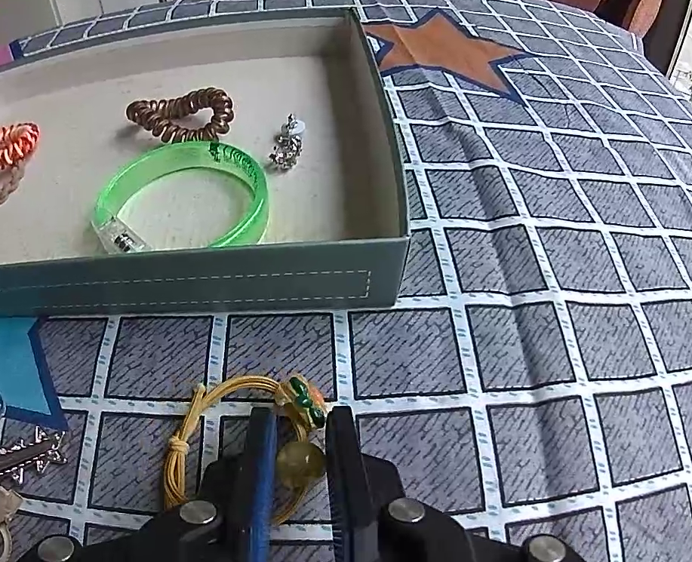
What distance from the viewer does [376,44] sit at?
0.990ft

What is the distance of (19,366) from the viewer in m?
0.147

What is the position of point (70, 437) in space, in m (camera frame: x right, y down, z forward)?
(-0.093, 0.053, 0.132)

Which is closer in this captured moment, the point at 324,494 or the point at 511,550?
the point at 511,550

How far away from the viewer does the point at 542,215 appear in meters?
0.198

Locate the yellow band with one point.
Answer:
[234,440]

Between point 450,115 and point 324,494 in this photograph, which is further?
point 450,115

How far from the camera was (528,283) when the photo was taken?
0.176 m

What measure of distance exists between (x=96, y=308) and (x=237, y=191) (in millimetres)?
80

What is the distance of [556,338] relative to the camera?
0.160m

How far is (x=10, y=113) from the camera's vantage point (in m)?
0.263

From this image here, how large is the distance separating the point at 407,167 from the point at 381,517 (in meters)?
0.174

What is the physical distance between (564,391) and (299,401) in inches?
3.60

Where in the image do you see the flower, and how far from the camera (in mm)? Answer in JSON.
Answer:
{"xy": [302, 394], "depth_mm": 140}

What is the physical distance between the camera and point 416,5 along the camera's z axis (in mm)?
362

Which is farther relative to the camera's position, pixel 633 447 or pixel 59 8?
pixel 59 8

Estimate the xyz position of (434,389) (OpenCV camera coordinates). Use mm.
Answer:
(29, 35, 149)

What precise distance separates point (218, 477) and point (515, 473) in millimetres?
94

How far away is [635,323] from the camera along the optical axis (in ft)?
0.546
